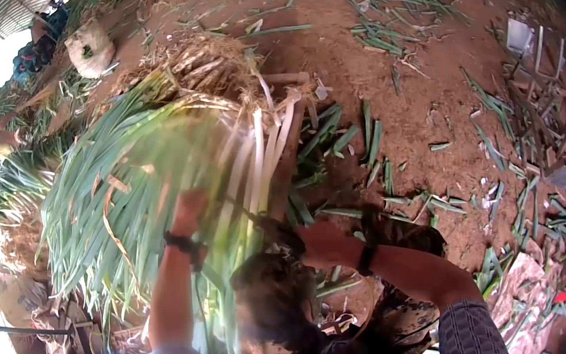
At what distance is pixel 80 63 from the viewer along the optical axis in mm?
1506

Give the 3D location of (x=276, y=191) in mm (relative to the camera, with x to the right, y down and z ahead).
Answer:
(-17, 36, 619)

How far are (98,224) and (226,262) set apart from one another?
35.3 cm

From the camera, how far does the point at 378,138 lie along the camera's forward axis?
95.6 cm

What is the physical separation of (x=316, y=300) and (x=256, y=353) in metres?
0.419

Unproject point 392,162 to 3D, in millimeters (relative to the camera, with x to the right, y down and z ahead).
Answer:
(447, -58, 909)

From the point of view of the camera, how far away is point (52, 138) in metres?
1.384

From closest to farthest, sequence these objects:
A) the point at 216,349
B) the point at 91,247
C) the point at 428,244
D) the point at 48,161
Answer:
the point at 428,244 → the point at 91,247 → the point at 216,349 → the point at 48,161

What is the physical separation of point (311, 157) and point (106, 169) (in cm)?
75.3

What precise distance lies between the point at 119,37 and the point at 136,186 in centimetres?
244.6

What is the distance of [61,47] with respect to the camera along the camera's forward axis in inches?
86.31

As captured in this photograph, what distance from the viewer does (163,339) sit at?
0.273 meters

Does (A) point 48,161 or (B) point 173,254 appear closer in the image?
(B) point 173,254

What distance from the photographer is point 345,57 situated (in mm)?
1130

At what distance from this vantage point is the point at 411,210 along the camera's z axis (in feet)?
2.758

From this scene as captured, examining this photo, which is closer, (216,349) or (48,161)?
(216,349)

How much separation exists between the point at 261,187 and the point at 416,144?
71.2cm

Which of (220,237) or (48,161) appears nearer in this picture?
(220,237)

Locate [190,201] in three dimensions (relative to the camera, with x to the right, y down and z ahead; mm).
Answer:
(-202, 56, 506)

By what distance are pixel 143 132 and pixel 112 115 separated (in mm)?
134

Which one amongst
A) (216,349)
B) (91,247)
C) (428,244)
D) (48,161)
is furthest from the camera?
(48,161)

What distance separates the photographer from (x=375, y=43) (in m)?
1.118

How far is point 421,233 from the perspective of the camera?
40.4cm
